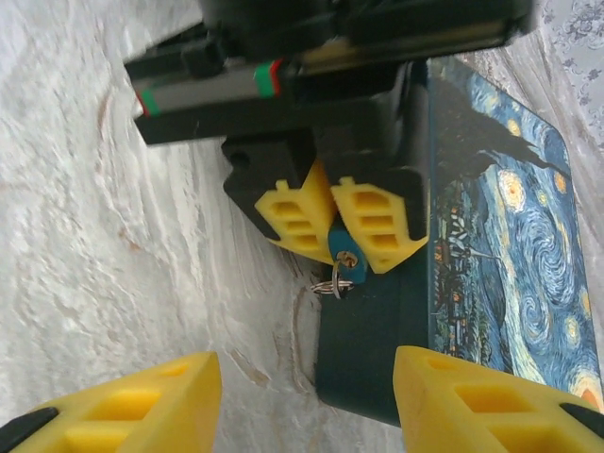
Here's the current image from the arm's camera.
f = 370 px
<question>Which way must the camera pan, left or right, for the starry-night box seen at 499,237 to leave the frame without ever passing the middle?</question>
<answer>left</answer>
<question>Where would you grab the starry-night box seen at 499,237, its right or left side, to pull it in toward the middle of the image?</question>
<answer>left</answer>
